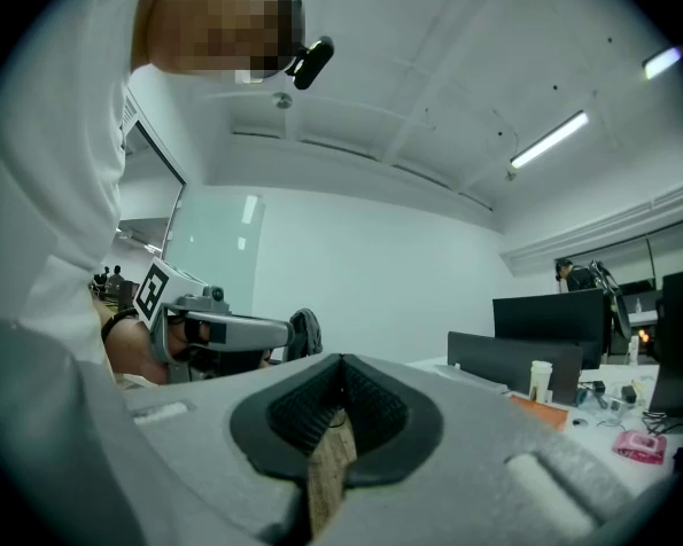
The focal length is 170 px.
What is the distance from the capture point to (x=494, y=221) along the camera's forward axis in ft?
9.825

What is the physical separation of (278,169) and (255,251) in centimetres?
122.2

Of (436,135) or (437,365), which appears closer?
(437,365)

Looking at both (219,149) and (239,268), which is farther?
(219,149)

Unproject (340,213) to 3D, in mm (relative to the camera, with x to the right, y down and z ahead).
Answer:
(-15, -724, 2046)

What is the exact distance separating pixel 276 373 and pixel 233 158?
9.483 feet

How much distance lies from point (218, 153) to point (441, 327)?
3861 mm

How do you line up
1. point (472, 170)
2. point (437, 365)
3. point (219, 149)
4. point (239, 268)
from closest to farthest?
point (437, 365), point (239, 268), point (219, 149), point (472, 170)

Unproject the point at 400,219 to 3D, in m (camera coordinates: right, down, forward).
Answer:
(0.803, -0.730, 2.239)

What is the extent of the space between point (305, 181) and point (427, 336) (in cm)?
251.0

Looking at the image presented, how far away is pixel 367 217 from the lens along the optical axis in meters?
2.125

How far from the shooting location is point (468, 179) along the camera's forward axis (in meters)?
2.432

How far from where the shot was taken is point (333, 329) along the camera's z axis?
5.697ft

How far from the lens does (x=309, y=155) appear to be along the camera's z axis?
2.210 m

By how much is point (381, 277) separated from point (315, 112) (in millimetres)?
2380

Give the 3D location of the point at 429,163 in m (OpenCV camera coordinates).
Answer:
(1.556, -1.923, 2.526)

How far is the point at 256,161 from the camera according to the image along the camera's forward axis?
1.995 meters

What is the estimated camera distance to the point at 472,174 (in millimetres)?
2342

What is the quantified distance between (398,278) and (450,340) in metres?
1.072

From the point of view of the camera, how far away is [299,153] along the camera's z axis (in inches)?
85.87

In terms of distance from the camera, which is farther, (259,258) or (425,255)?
(425,255)

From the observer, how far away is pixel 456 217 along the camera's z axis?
2.610 meters

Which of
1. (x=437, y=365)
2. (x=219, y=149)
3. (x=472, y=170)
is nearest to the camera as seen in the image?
(x=437, y=365)
